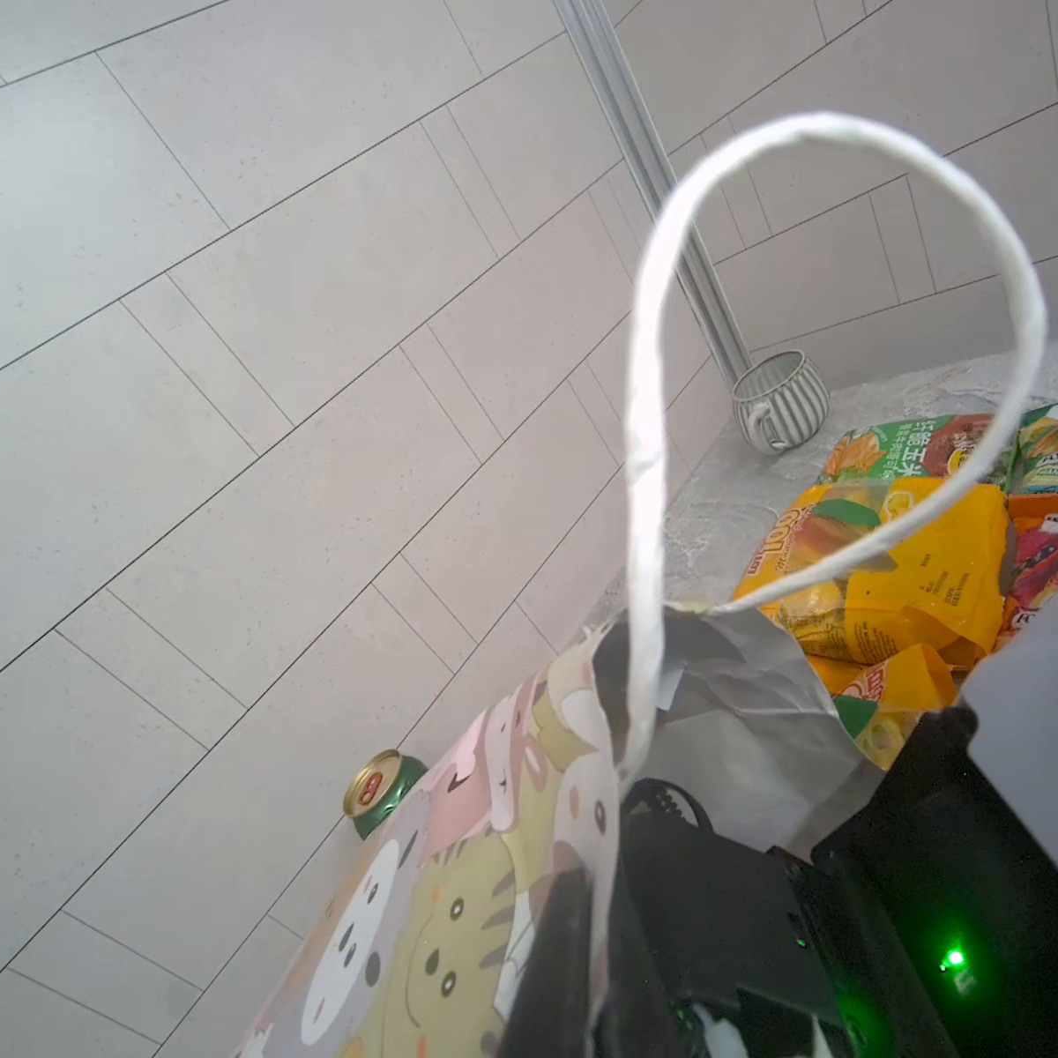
Someone sees this photo reflected in a mirror. Which half, left or right, should they look at to find the striped mug?
[1] left
[2] right
[1]
Laying a cloth over one half of the frame, left or right, which half leaves the green packet located at (920,446) uncovered?
[1] right
[2] left
[2]
If each half of the frame held a separate inventory, which half's inventory, left or right, would contain the green packet located at (920,446)?
[1] left
[2] right
[2]
If the camera wanted to lean toward the striped mug, which way would it lean, left or right?
[1] right
[2] left
[1]
